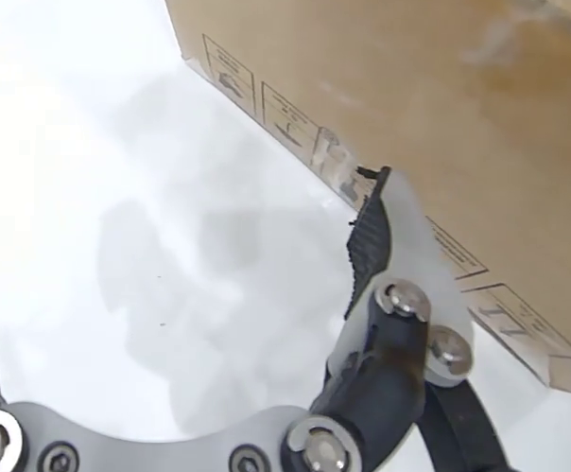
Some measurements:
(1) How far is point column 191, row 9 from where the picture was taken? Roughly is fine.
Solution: 0.19 m
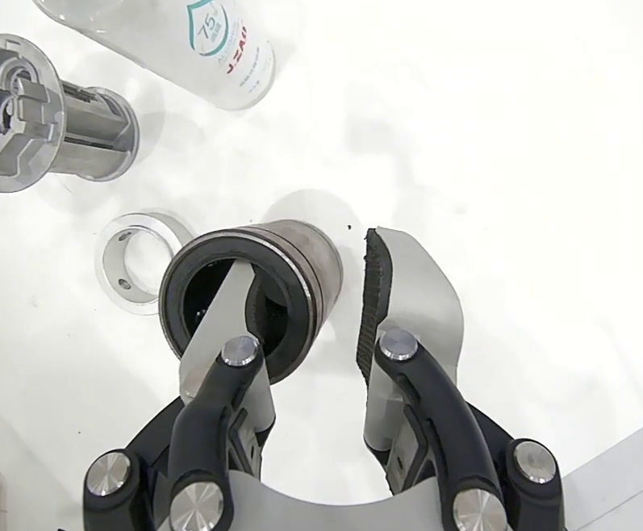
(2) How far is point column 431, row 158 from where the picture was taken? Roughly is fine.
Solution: 0.17 m
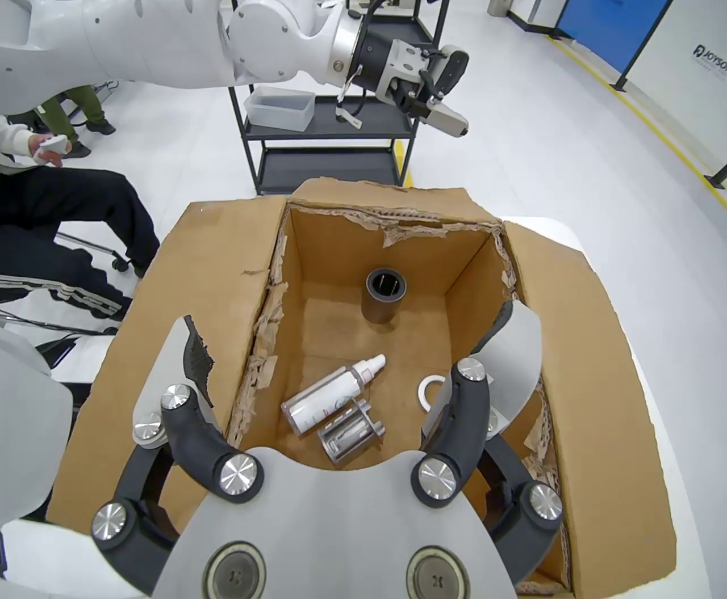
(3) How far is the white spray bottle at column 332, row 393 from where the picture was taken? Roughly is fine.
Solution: 0.31 m
